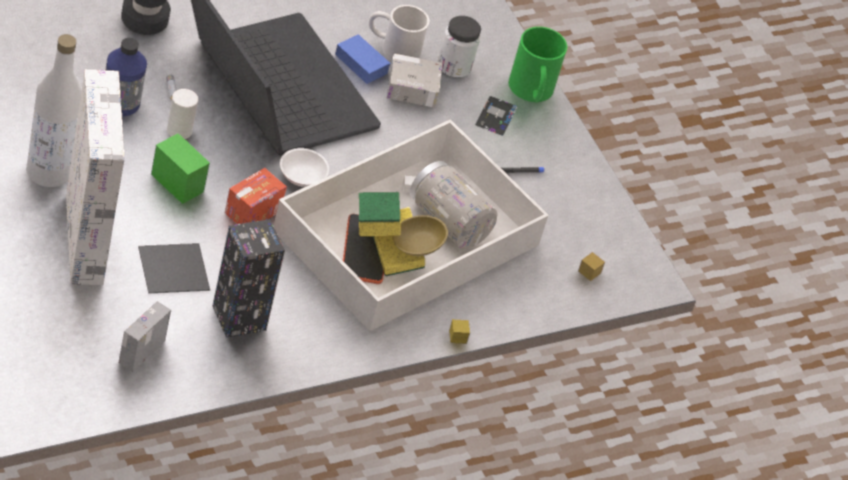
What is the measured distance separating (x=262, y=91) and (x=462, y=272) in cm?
45.2

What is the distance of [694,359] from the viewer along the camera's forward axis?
6.09 m

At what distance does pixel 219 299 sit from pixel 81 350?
0.24 meters

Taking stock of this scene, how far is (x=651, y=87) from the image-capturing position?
663.2 cm

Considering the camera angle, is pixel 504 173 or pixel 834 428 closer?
pixel 504 173

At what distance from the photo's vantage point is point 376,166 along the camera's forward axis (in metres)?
5.03

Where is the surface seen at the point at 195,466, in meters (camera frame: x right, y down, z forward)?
(-0.437, 0.433, 5.649)

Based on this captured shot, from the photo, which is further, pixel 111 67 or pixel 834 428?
pixel 834 428

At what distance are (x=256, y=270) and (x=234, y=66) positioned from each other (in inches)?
20.71

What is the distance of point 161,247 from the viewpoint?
15.965ft

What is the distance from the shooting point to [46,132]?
15.830ft

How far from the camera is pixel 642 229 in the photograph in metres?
5.11

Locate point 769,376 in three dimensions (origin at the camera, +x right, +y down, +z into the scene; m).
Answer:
(0.713, 0.282, 6.096)

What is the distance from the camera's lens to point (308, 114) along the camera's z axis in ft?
16.83

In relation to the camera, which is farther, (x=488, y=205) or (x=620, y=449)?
(x=620, y=449)

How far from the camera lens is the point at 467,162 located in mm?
5100

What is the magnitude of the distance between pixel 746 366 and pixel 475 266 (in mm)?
1325
